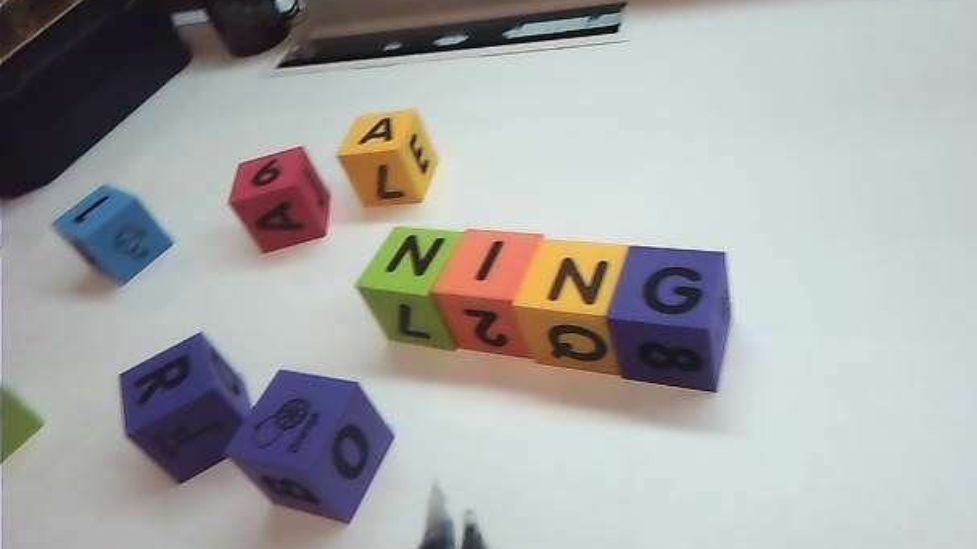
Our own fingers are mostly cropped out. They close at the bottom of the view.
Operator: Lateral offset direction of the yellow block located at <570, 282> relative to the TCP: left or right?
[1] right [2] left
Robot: [1] right
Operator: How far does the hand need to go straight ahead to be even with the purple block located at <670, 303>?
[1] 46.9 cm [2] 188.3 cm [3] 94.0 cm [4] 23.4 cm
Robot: [4] 23.4 cm
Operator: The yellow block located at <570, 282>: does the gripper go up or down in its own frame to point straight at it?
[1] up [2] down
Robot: [2] down
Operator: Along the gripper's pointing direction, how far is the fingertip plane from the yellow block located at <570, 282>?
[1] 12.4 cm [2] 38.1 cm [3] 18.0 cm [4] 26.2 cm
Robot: [4] 26.2 cm
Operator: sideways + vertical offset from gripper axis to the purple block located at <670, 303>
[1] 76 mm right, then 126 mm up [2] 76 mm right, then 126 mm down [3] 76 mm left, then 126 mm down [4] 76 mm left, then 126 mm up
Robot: [2] 76 mm right, then 126 mm down
